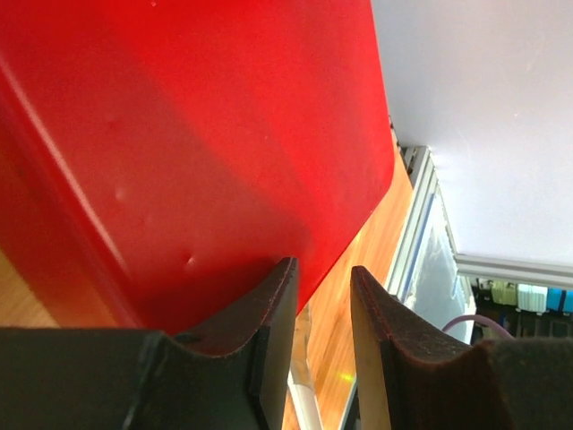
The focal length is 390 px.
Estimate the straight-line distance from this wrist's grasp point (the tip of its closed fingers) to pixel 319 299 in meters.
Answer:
0.17

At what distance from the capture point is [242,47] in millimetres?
128

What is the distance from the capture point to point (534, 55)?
0.36 m

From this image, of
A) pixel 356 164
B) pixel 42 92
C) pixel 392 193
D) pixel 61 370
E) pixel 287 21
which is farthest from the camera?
pixel 392 193

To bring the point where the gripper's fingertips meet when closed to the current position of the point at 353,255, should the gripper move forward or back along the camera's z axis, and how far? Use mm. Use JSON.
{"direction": "forward", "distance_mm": 204}

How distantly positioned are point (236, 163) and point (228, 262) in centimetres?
3.3

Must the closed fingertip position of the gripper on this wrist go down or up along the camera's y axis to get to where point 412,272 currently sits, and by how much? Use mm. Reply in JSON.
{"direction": "down", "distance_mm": 54}

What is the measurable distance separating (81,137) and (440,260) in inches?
22.88

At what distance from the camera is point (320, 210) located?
169 mm

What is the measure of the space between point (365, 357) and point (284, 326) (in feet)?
0.09

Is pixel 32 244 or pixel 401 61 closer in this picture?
pixel 32 244

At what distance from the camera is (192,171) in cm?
11.6

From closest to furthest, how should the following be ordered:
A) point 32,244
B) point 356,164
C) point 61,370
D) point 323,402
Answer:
point 61,370
point 32,244
point 356,164
point 323,402

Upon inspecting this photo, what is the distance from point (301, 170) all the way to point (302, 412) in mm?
201

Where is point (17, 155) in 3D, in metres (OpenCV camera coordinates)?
(-0.058, -0.013, 0.089)

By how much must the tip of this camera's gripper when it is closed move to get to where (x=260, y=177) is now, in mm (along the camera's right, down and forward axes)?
(-23, -33, -10)

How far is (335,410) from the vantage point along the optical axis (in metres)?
0.34

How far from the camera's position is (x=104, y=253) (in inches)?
3.87

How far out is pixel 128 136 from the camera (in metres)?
0.10

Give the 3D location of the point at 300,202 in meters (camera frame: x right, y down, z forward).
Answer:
(0.006, -0.005, 0.157)

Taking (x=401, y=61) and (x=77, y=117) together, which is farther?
(x=401, y=61)

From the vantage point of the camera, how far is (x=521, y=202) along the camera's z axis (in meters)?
0.53

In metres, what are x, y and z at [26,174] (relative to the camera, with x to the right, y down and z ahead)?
(-0.058, -0.009, 0.092)

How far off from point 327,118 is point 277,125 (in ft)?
0.11

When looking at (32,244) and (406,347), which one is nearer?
(406,347)

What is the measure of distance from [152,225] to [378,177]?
14.0 centimetres

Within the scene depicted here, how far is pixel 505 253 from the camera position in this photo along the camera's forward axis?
0.64 meters
